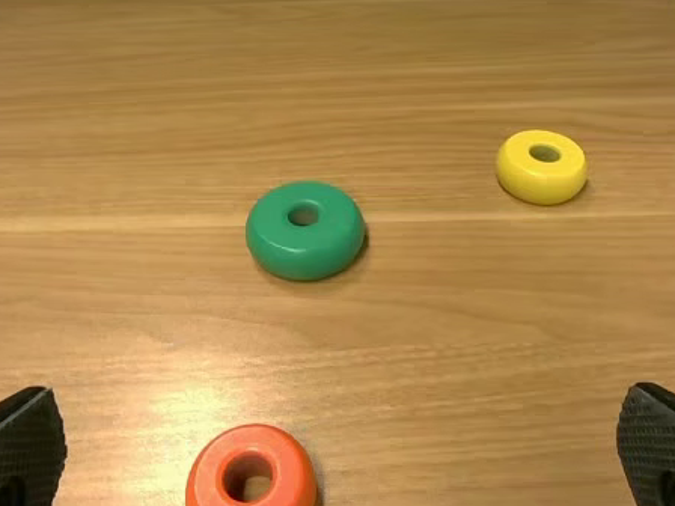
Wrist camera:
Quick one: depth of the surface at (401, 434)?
22.7cm.
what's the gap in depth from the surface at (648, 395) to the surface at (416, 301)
19.5cm.
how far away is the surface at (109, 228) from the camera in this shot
31.0cm.
